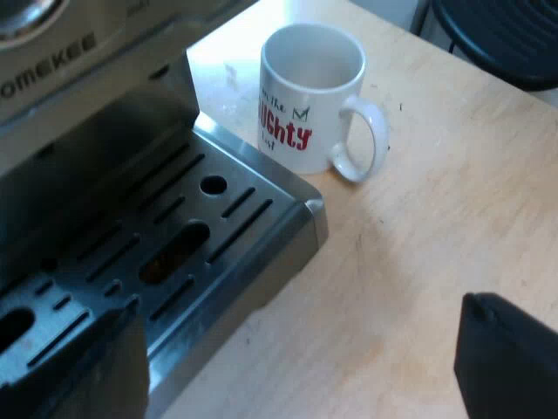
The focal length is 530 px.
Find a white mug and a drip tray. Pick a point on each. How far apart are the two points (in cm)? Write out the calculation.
White mug: pixel (312, 69), depth ≈ 45.3 cm
Drip tray: pixel (193, 236), depth ≈ 35.1 cm
Gap across the image ≈ 16.3 cm
Depth gap = 45.3 − 35.1 = 10.2 cm
Straight-line distance = √(gap across the image² + depth gap²) = √(16.3² + 10.2²) = 19.2 cm
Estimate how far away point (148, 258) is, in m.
0.33
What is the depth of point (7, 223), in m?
0.31
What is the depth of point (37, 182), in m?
0.31
